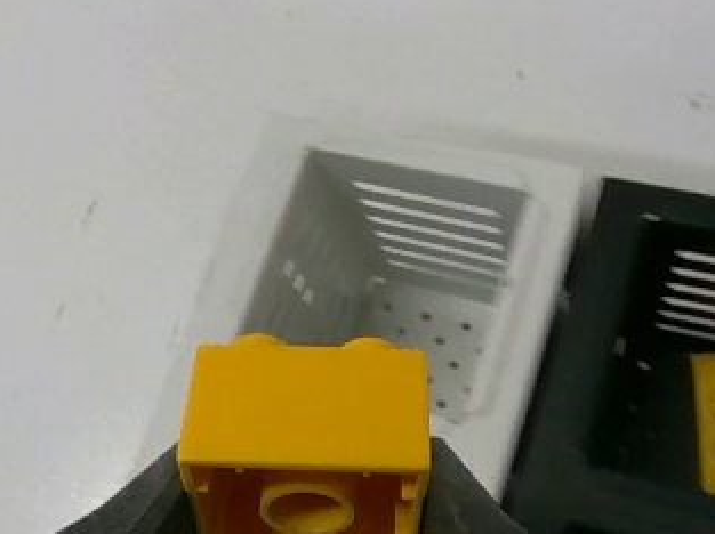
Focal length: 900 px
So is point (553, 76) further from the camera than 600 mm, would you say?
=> nope
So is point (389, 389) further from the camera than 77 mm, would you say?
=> yep
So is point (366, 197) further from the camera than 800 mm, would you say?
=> nope
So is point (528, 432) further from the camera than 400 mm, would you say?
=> nope
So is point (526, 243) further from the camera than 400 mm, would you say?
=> nope
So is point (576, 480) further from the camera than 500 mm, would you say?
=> nope
